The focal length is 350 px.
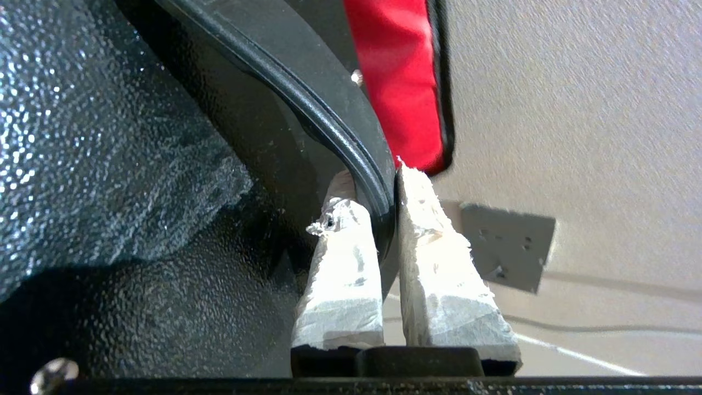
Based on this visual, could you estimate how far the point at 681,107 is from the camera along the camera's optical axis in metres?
0.20

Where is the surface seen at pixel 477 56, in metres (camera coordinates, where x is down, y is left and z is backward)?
(-0.091, -0.079, -0.224)

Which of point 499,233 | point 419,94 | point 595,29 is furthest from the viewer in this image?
point 499,233

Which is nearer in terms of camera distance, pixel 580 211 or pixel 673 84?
pixel 673 84

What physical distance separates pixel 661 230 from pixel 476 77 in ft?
0.68

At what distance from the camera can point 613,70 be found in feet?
0.66

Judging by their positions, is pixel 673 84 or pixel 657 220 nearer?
pixel 673 84

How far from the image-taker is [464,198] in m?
0.35

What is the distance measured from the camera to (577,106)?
226mm

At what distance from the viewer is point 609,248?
327 millimetres

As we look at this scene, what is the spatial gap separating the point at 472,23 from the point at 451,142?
10.3 centimetres

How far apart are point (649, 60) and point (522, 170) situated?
11.4 centimetres

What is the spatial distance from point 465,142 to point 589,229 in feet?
0.48

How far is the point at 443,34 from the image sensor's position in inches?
8.70

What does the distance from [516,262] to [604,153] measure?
18.6cm

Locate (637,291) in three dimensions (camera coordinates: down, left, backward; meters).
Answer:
(0.095, -0.295, -0.363)

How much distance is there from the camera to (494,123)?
10.31 inches

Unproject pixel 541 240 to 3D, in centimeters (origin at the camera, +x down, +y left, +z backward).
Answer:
(4.1, -18.8, -35.2)

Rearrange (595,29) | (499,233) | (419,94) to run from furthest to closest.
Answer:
1. (499,233)
2. (419,94)
3. (595,29)

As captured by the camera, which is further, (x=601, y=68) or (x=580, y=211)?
(x=580, y=211)

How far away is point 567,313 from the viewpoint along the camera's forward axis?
0.46m

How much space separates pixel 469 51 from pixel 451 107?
4.8cm

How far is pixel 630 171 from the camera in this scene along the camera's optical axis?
9.88 inches
